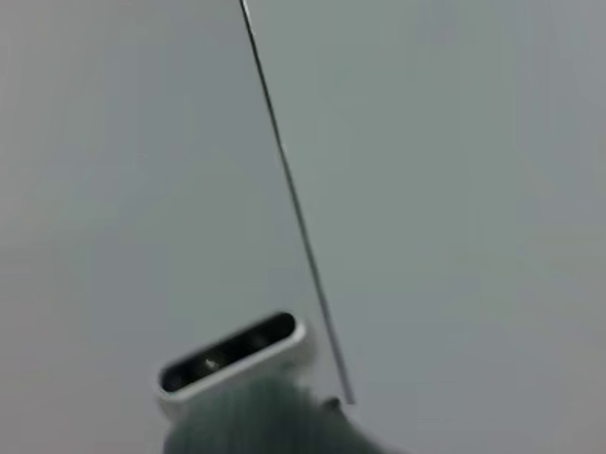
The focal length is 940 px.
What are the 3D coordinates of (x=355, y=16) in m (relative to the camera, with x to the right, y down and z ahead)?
(0.052, -0.206, 0.916)

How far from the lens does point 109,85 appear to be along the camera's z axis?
0.886 m

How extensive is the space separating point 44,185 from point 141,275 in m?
0.123

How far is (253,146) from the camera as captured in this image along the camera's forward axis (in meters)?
0.872

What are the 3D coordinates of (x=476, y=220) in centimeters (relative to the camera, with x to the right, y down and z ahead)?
(15.7, -0.6, 84.6)

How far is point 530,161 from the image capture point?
86.3cm

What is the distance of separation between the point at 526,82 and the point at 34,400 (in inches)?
20.83

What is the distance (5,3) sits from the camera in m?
0.907

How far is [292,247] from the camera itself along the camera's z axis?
843 millimetres

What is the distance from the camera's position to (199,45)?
902 mm

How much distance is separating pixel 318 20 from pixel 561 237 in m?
0.312

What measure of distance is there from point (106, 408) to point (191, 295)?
0.388 feet

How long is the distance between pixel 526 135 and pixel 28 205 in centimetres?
45.8

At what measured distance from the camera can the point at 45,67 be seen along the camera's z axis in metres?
0.889

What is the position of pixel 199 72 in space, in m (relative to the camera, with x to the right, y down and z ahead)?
(-0.099, -0.147, 0.894)

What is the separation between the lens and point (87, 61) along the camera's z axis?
0.893 m

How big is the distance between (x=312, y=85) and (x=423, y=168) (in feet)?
0.437

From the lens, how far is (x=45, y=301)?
2.698 feet
